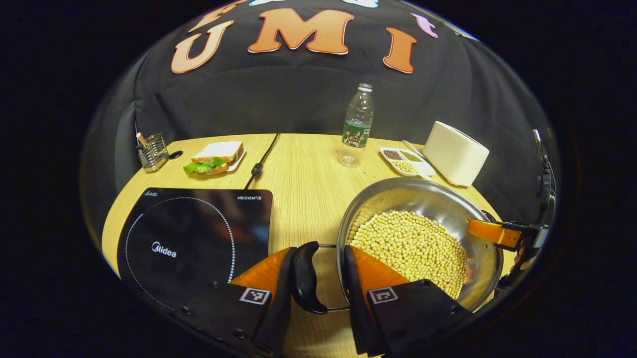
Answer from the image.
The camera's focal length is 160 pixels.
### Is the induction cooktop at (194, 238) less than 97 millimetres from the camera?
No

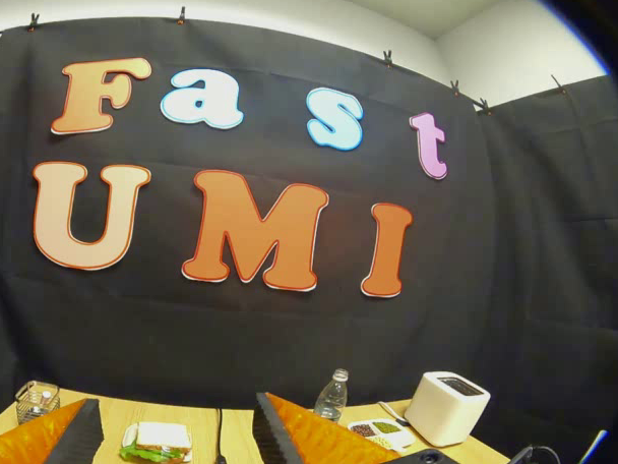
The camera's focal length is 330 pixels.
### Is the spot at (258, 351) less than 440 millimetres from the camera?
No

